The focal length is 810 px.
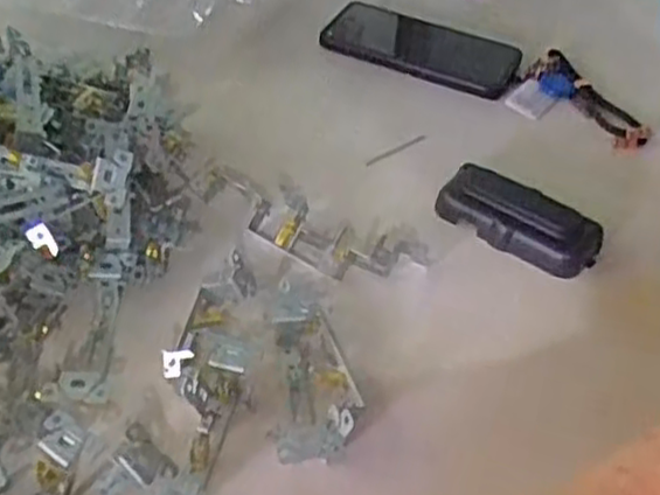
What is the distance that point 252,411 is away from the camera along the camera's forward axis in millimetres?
425

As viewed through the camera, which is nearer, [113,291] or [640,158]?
[113,291]

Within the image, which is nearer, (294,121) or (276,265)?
(276,265)

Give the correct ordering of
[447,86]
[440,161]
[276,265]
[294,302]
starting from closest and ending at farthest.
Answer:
[294,302] → [276,265] → [440,161] → [447,86]

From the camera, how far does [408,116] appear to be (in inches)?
26.09

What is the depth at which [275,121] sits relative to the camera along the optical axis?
24.96 inches

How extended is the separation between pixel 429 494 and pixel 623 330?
7.07 inches

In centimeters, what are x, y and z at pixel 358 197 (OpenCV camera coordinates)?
(2.0, -3.5, 56.5)

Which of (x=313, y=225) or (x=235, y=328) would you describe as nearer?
(x=235, y=328)

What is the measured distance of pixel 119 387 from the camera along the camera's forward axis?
1.424 feet

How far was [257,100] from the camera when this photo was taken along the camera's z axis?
2.131 feet

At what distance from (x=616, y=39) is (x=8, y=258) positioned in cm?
75.0

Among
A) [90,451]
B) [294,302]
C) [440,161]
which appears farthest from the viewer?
[440,161]

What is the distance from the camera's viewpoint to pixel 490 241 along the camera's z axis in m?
0.545

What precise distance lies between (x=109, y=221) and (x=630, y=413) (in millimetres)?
310

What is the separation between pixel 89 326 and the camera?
456 millimetres

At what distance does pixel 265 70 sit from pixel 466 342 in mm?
312

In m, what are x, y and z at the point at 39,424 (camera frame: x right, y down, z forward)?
(-0.139, 0.085, 0.387)

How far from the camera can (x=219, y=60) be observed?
660mm

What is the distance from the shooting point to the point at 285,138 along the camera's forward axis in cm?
62.3

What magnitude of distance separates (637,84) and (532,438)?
0.683 metres

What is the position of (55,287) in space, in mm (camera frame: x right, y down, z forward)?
(-150, 22, 442)

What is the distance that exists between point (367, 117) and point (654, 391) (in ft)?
1.028
